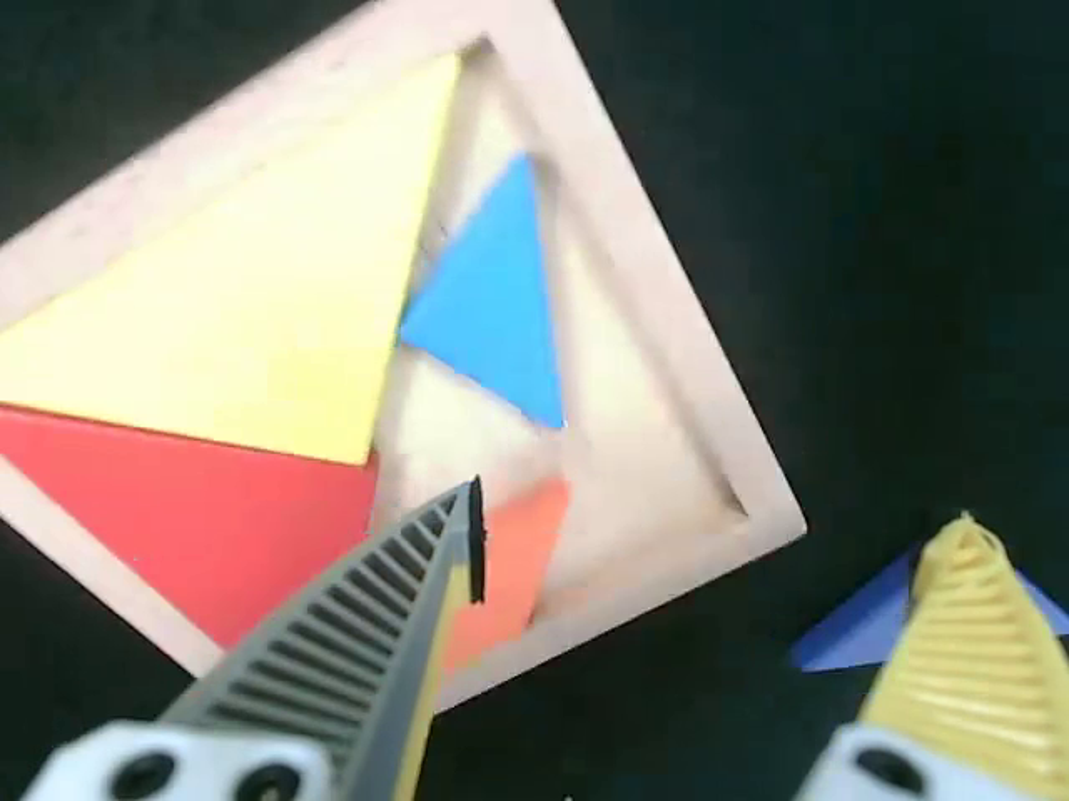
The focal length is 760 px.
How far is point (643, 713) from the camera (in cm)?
17.5
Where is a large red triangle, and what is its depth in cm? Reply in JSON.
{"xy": [184, 501], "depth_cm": 13.7}
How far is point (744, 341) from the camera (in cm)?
13.9
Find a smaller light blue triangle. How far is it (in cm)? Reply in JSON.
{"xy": [493, 317], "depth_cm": 12.7}
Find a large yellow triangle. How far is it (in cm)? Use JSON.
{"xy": [253, 317], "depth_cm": 12.3}
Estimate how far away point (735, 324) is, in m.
0.137
